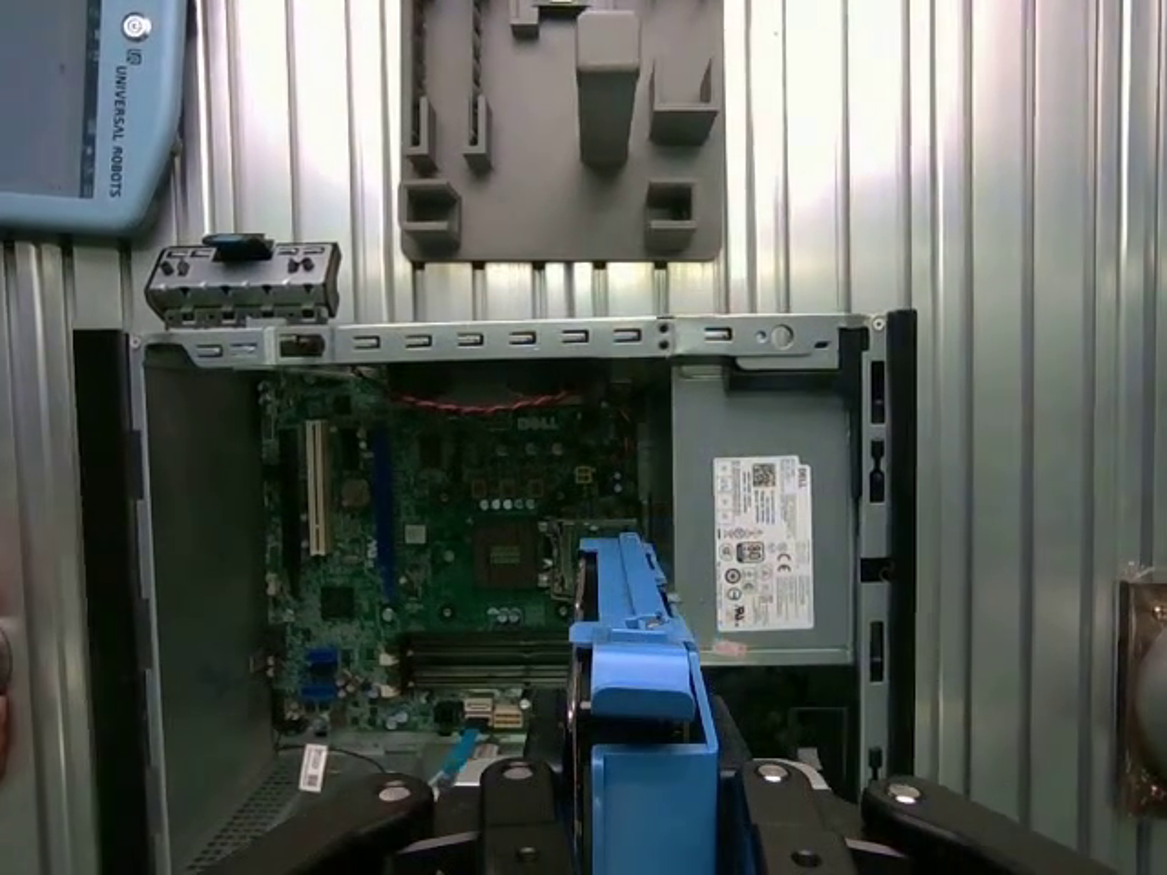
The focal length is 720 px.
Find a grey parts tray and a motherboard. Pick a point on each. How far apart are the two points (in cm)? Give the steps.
Grey parts tray: at (566, 126), depth ≈ 46.0 cm
Motherboard: at (431, 514), depth ≈ 46.4 cm
Difference in the image plane ≈ 26.3 cm
Depth difference = 46.4 − 46.0 = 0.4 cm
Straight-line distance = √(difference in the image plane² + depth difference²) = √(26.3² + 0.4²) = 26.3 cm
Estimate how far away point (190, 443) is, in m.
0.362
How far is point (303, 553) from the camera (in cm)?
46.6
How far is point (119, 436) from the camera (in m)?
0.309
